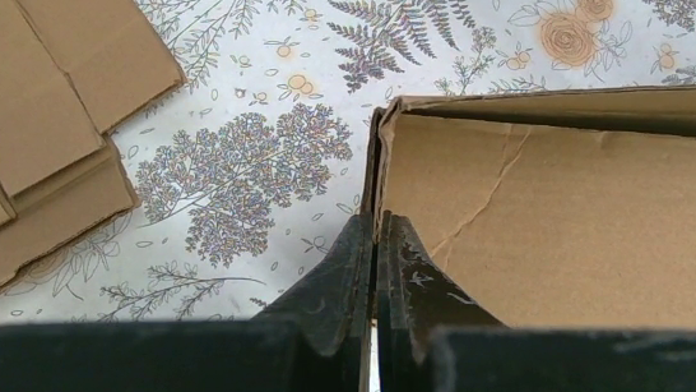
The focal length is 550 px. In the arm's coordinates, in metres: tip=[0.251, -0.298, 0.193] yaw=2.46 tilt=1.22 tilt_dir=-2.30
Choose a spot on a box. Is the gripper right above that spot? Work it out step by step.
Box: at (12, 56)
Going straight down, the gripper lands at: (342, 297)
Gap right in the image ~ -0.206 m
Gap up in the image ~ 0.136 m
Image right, in the arm's axes = (cos(yaw), sin(yaw)) = (cos(2.46), sin(2.46)) = (-0.777, 0.630)
Image up, in the arm's axes = (-sin(yaw), cos(yaw)) = (-0.630, -0.777)
Move = gap right * image right + gap up * image up = -0.206 * (-0.777, 0.630) + 0.136 * (-0.630, -0.777) = (0.074, -0.235) m
Goal = tip + move = (0.251, -0.298) + (0.074, -0.235) = (0.325, -0.533) m
Length of the move = sqrt(0.074**2 + (-0.235)**2) = 0.246 m
Lined up (within 0.02 m)? 0.246 >= 0.02, so no
